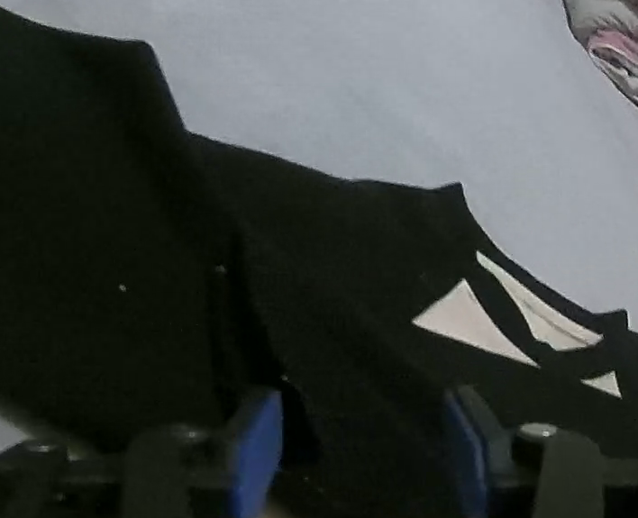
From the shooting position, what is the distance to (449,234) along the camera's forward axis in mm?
301

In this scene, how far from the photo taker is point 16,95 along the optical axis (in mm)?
196

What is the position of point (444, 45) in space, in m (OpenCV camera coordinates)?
(0.093, -0.160, 0.483)

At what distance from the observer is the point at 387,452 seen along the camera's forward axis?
195 mm

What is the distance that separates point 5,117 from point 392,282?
156mm

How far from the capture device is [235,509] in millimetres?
92

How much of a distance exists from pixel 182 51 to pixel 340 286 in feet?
0.40

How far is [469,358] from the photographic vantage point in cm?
27.1

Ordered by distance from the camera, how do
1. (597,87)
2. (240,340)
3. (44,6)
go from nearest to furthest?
(240,340) < (44,6) < (597,87)

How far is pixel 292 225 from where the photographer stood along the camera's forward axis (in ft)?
0.81

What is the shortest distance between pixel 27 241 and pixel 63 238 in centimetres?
1.1

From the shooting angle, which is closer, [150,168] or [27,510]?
[27,510]

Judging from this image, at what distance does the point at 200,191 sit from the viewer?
21.8 cm

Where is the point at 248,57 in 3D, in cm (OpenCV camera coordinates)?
(-3.3, -9.3, 30.3)

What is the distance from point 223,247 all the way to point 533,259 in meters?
0.22

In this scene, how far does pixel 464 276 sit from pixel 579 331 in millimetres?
96

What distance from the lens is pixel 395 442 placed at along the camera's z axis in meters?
0.20

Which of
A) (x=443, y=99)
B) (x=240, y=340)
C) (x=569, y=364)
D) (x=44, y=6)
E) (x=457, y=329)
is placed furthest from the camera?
(x=443, y=99)

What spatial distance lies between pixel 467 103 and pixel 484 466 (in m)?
0.37

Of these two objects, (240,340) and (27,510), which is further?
(240,340)

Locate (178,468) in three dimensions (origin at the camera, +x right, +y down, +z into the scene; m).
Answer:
(-0.020, 0.029, 0.090)

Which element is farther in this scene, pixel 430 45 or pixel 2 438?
pixel 430 45

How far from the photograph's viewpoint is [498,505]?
93 mm
